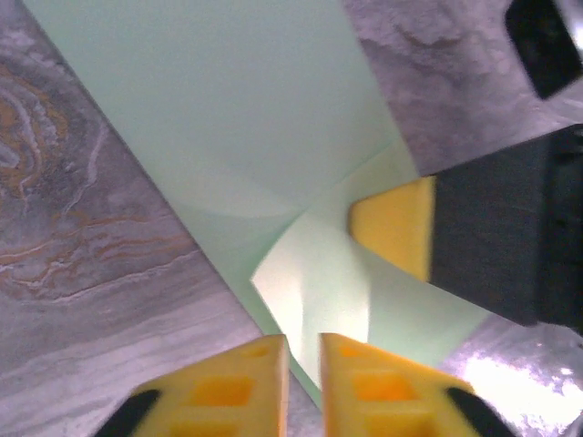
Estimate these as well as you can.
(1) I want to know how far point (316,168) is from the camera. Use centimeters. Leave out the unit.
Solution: 14.1
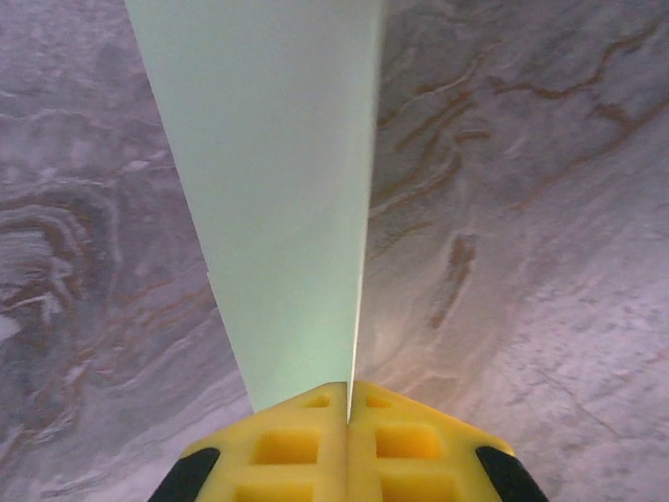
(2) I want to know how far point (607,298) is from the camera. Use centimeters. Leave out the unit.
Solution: 9.2
